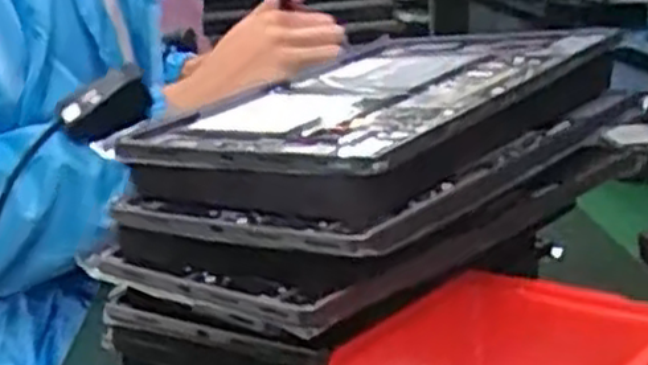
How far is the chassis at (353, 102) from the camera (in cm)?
53.7
